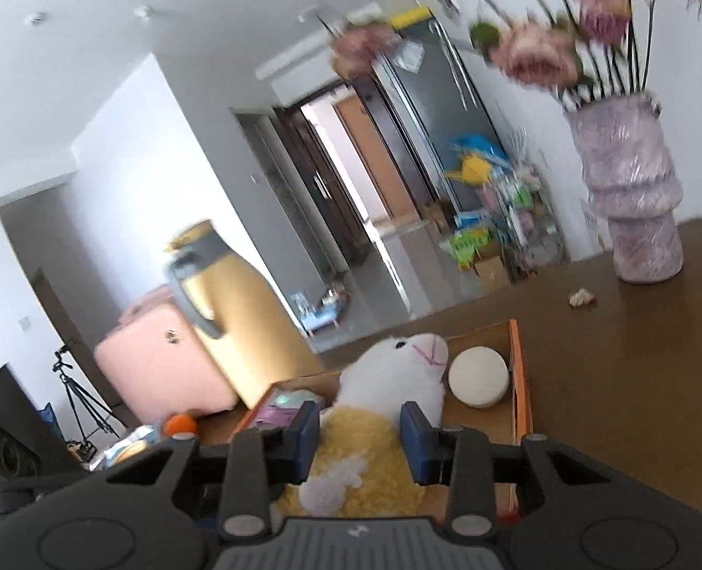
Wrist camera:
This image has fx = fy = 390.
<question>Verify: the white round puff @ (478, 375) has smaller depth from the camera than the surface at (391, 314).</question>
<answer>yes</answer>
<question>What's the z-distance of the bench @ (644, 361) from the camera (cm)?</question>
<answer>30 centimeters</answer>
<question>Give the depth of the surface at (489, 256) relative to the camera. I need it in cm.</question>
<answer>210 centimeters</answer>
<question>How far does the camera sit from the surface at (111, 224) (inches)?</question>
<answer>121 inches</answer>
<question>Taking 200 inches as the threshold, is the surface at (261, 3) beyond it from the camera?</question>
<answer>no</answer>
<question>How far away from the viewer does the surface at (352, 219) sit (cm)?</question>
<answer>473 centimeters</answer>
